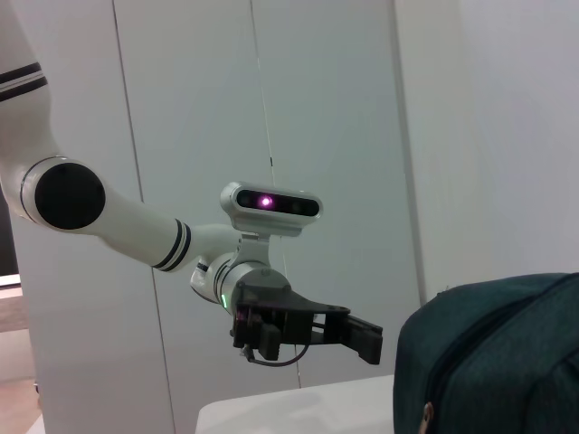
Operator: What depth would a depth sensor at the camera report for the spot at (315, 240)? Use a full sentence.
Robot: The z-distance from the camera to the spot at (315, 240) is 5.0 feet.
Operator: Estimate how far from the lens the spot at (373, 61) is. Use a full sentence.
Robot: Looking through the camera, the spot at (373, 61) is about 4.9 feet away.
Operator: Camera-to-spot at (500, 136) range? Use a full sentence.
Robot: Along the camera's viewing axis, the spot at (500, 136) is 3.1 feet out.
Operator: Give me the range from the camera to the spot at (412, 85). Use a full sentence.
Robot: The estimated depth of the spot at (412, 85) from the camera is 4.6 feet.
Operator: Taking 8 feet as the threshold, is the spot at (274, 258) beyond it from the camera?
Robot: no
